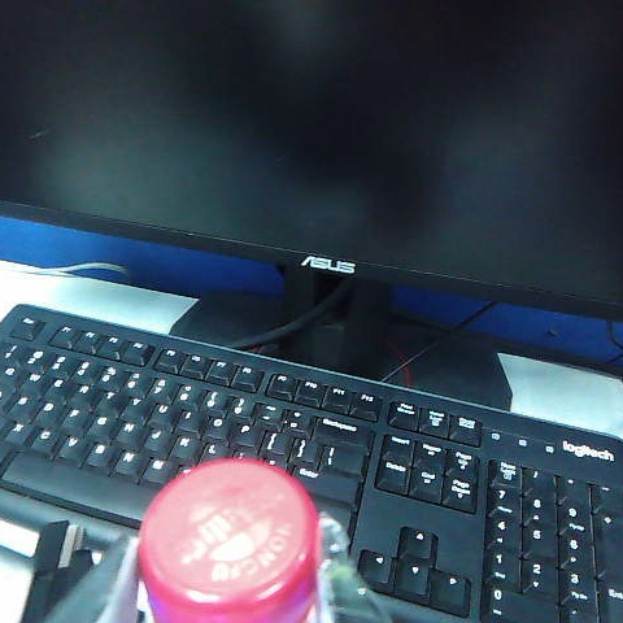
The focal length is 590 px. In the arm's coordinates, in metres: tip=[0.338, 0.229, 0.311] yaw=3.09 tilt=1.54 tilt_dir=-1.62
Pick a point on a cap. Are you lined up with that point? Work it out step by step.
Cap: at (231, 526)
Where the gripper would land, going straight down: (226, 540)
Error right in the picture ≈ 0.001 m
Error up in the picture ≈ 0.003 m
Picture right, in the arm's axes = (cos(yaw), sin(yaw)) = (cos(3.09), sin(3.09)) = (-0.999, 0.052)
Picture up, in the arm's axes = (-sin(yaw), cos(yaw)) = (-0.052, -0.999)
Move = error right * picture right + error up * picture up = 0.001 * (-0.999, 0.052) + 0.003 * (-0.052, -0.999) = (-0.001, -0.003) m
New position = tip + move = (0.338, 0.229) + (-0.001, -0.003) = (0.337, 0.226) m
Distance to move = sqrt((-0.001)^2 + (-0.003)^2) = 0.003 m
Lined up (within 0.02 m)? 0.003 < 0.02, so yes
